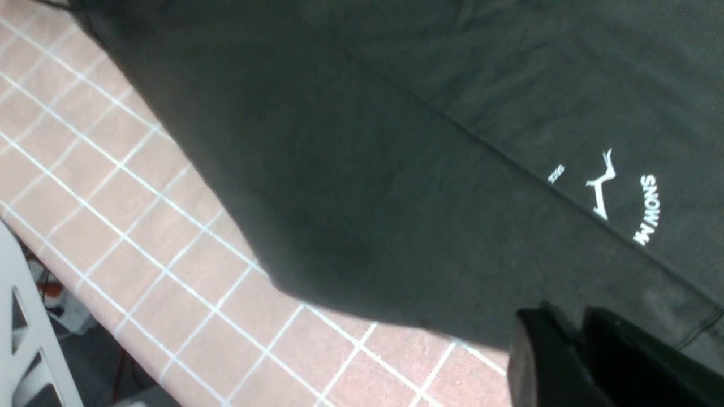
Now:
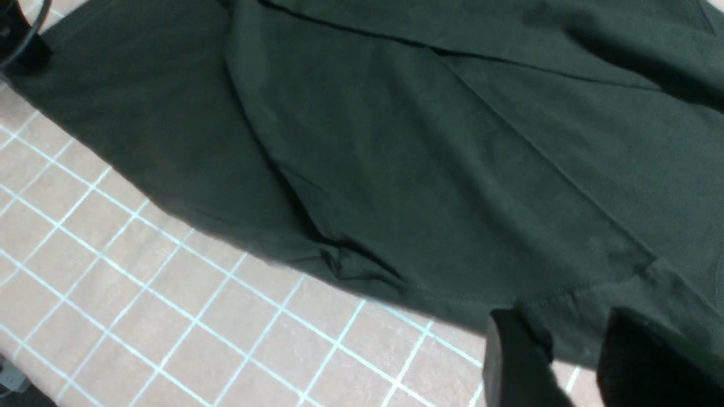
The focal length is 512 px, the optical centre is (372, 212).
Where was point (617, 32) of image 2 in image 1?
out of view
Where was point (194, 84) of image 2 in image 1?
[257, 28]
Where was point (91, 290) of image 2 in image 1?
[151, 230]
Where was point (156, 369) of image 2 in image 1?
[212, 310]
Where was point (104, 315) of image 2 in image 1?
[162, 254]
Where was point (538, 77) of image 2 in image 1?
[626, 24]
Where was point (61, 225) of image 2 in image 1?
[123, 165]
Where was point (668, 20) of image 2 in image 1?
out of view
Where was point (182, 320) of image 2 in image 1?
[240, 263]
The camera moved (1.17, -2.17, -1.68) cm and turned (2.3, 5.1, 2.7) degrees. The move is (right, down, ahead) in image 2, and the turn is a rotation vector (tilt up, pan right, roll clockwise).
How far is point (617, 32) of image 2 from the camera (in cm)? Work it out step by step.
In image 1: out of view, so can't triangulate
Depth: about 43.9 cm
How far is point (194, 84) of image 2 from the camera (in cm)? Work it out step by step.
In image 1: (257, 28)
Lens distortion: small
With the camera's turn undone = (257, 28) rotated by (-2.3, -5.1, -2.7) degrees = (202, 53)
Parallax in y = 53 - 84 = -31 px
Pixels from centre = 53 - 212 = -159 px
Depth = (focal length * move down - pixels from centre * move ahead) / parallax = (512 * (-2.17) - (-159) * (-1.68)) / (-31) = (-1111.04 - 267.12) / (-31) = -1378.16 / (-31) = 44.5 cm
